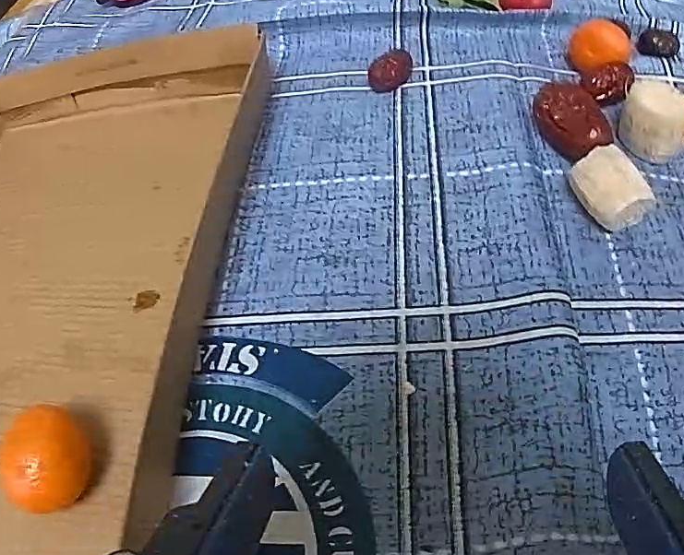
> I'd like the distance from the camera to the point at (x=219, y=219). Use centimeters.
The camera is 22.0 centimeters from the point at (x=219, y=219).
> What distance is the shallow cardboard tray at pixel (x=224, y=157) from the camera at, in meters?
It's about 0.219 meters away.
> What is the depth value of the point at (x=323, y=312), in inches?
Roughly 8.2 inches from the viewpoint.
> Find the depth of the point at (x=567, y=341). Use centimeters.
The camera is 18.3 centimeters from the point at (x=567, y=341).
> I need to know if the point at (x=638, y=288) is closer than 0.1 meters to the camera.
No
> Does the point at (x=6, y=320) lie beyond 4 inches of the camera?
Yes
